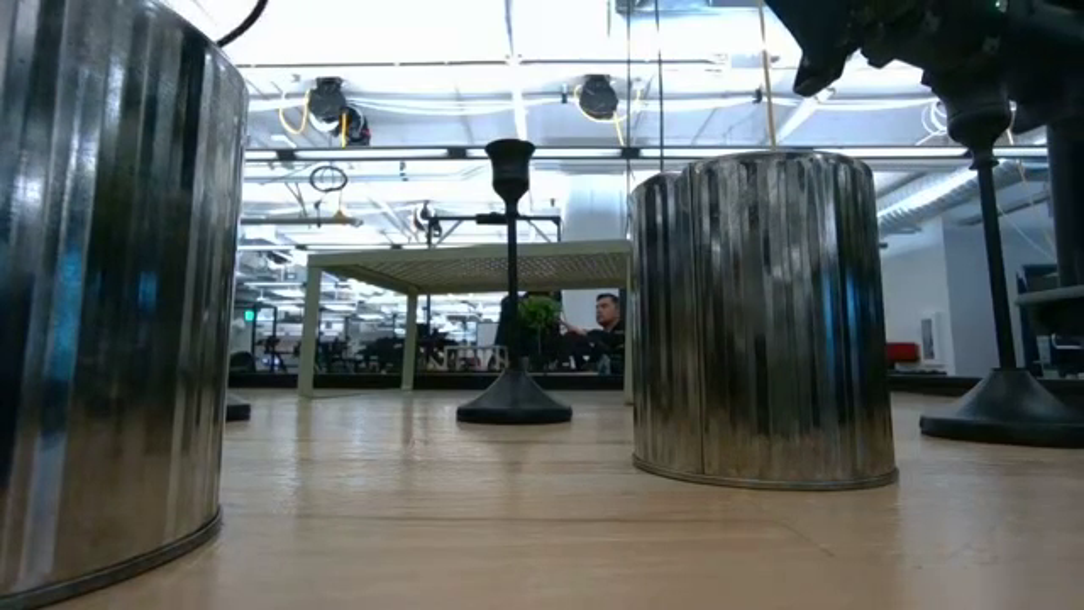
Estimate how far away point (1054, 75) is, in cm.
34.6
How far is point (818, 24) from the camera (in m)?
0.380
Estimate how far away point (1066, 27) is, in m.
0.337
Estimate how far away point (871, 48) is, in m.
0.377
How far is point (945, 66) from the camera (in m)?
0.363
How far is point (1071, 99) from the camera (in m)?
0.344
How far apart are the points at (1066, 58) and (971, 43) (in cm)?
5.8
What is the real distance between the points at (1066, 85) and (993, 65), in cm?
4.5
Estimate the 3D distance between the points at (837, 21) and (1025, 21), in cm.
10.4
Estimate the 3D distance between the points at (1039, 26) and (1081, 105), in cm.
6.1
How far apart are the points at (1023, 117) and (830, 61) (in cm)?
13.0
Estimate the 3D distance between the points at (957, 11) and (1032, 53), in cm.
5.6
